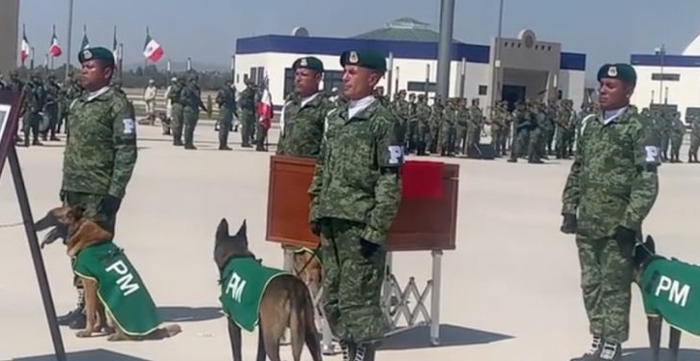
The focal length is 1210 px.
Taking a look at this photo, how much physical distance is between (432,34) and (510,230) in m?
57.7

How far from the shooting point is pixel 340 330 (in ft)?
21.2

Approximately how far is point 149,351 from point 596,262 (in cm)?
277

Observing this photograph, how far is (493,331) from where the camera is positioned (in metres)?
8.65

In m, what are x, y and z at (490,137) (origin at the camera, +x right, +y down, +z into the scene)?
(4.26, -1.31, 36.76)

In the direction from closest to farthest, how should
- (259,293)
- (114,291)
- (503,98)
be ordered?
(259,293), (114,291), (503,98)

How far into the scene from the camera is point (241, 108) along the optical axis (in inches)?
1149

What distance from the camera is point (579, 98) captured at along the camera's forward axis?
68092mm

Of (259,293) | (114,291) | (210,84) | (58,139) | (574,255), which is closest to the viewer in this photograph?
(259,293)

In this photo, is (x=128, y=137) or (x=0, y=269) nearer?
(x=128, y=137)

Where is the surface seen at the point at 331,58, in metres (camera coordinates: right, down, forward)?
(-0.97, -6.30, 62.04)

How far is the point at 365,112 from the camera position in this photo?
638 cm

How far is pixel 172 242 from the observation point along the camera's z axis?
12.0 metres

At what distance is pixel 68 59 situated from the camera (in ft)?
105

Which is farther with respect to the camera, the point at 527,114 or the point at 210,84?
the point at 210,84

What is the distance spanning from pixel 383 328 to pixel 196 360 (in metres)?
1.31

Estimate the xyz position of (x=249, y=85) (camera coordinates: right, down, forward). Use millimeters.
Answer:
(-2434, -2317, 29234)

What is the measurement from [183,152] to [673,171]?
12862mm

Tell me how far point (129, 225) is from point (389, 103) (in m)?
6.99

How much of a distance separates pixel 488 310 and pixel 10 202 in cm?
753

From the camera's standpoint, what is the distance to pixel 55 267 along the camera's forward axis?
1020cm

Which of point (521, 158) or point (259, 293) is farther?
point (521, 158)

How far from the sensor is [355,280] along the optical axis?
639 centimetres
